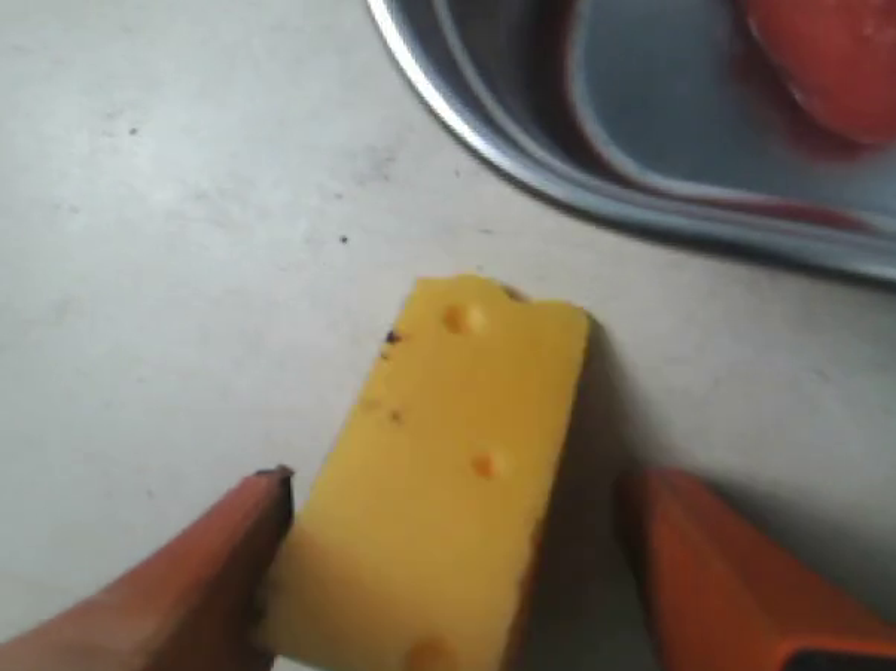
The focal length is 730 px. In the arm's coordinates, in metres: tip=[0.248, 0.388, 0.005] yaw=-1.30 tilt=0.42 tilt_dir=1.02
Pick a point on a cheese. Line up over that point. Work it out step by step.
Cheese: at (395, 588)
Going straight down, the gripper lands at: (471, 519)
Offset right in the picture ~ -0.002 m
Offset up in the picture ~ 0.000 m
Picture right, in the arm's axes = (cos(yaw), sin(yaw)) = (cos(-1.30), sin(-1.30)) = (0.267, -0.964)
Picture up, in the arm's axes = (-sin(yaw), cos(yaw)) = (0.964, 0.267)
Move = offset right * picture right + offset up * picture up = -0.002 * (0.267, -0.964) + 0.000 * (0.964, 0.267) = (-0.001, 0.002) m
New position = tip + move = (0.248, 0.388) + (-0.001, 0.002) = (0.247, 0.390) m
Length of the move = sqrt((-0.001)**2 + 0.002**2) = 0.002 m
Lined up to begin with (within 0.02 m)? 0.002 < 0.02, so yes
